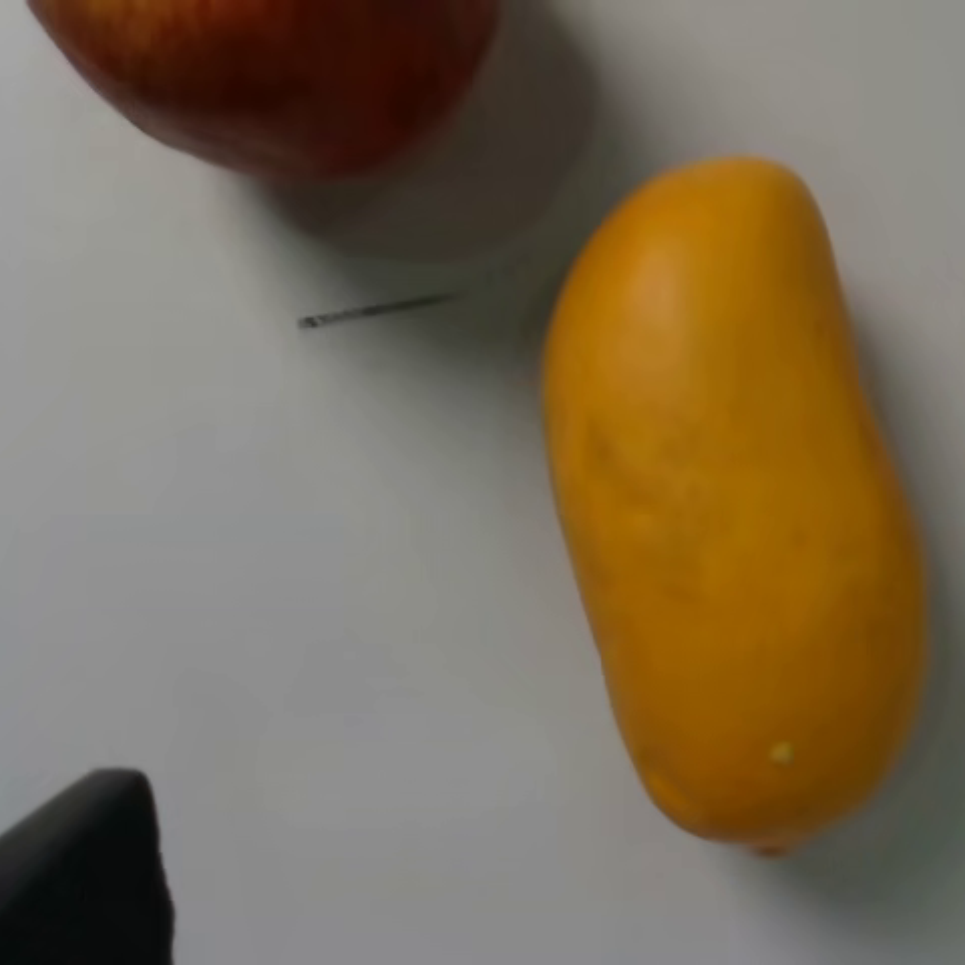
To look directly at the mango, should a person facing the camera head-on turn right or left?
Left
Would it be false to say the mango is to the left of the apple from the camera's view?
Yes
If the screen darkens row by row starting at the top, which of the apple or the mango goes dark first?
The apple
